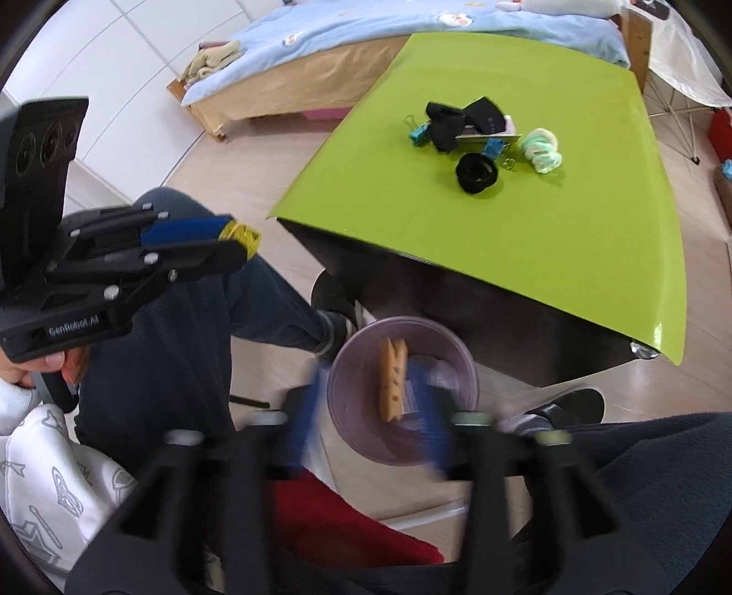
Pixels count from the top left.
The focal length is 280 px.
* **farther from viewpoint point (158, 260) vs point (254, 312):** Point (254, 312).
* **3D dist point (431, 525) to point (158, 260):** 62.1 cm.
* **point (467, 67) to point (422, 315) straight line:** 40.8 cm.
* **depth at point (357, 390):** 46.2 cm.
* **distance between point (254, 312) and point (362, 506):** 47.6 cm.
* **depth to point (467, 67):** 31.3 cm.
